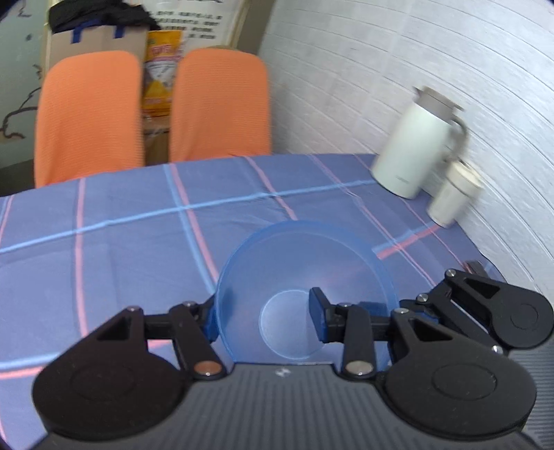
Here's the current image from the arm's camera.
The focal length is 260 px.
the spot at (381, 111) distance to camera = 66.4 cm
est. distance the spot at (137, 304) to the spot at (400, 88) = 76.0 cm
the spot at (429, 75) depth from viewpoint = 50.6 cm
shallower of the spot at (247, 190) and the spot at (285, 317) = the spot at (285, 317)
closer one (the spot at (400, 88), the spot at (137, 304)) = the spot at (137, 304)
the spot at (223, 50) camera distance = 69.6 cm
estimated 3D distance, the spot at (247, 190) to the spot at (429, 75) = 56.3 cm
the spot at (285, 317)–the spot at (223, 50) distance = 88.5 cm
